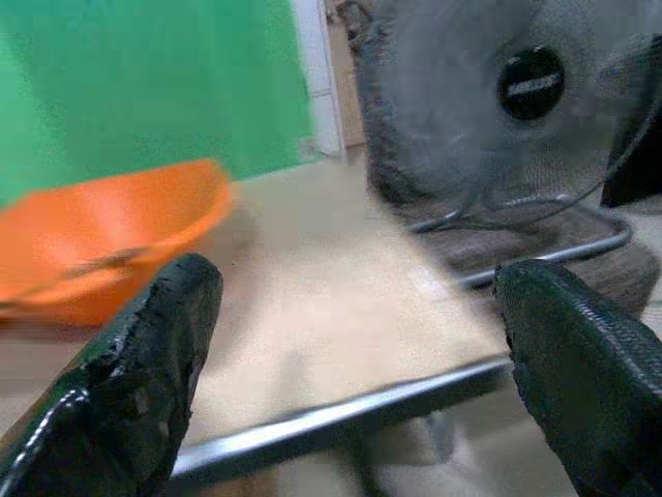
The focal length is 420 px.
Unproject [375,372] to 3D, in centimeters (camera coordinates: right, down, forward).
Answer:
(2.1, 5.6, 18.8)

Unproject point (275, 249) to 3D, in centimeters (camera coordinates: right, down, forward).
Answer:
(-3.9, 0.2, 30.9)

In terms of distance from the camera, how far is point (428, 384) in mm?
183

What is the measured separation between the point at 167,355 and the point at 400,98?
1.864ft

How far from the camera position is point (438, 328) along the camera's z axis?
206 mm

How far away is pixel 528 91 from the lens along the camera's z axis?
1.817 ft

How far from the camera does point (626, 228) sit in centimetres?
66.4

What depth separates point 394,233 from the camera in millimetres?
299

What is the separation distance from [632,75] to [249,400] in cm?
64.6

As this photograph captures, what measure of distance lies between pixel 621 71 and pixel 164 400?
0.684m

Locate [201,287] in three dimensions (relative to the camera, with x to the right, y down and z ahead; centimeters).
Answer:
(-2.7, 0.9, 9.0)

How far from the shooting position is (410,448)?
0.862m

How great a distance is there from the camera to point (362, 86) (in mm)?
580

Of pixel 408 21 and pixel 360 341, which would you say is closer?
pixel 360 341

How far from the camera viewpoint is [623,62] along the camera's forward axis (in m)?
0.545

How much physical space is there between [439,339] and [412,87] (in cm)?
45.7

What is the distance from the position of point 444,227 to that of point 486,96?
0.284 metres

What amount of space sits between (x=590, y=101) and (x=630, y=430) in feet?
2.093

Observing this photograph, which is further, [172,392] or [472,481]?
[472,481]

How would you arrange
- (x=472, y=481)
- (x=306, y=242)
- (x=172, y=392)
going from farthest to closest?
(x=472, y=481), (x=306, y=242), (x=172, y=392)

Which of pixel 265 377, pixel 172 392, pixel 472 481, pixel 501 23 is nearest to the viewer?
pixel 172 392

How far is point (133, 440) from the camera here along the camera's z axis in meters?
0.064

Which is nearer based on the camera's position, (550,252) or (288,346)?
(288,346)
